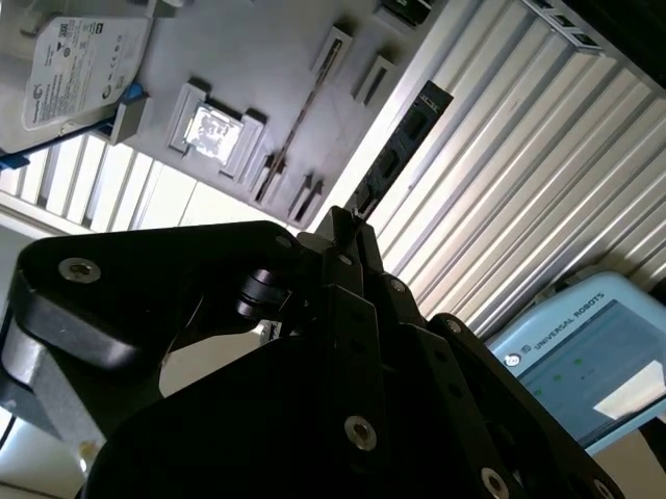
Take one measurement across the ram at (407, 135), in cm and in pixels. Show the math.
Actual span ≈ 5.0 cm
Endpoints: (357, 210), (439, 89)
Apparent span = √((439 − 357)² + (210 − 89)²) = 146 px
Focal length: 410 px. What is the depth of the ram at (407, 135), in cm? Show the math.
Depth = focal length × actual span / apparent span = 410 × 5.0 / 146 = 14.0 cm
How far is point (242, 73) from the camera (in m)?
0.304
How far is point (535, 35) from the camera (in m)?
0.294
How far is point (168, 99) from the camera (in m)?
0.313
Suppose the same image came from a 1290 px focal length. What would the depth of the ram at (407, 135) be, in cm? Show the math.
Depth = focal length × actual span / apparent span = 1290 × 5.0 / 146 = 44.2 cm
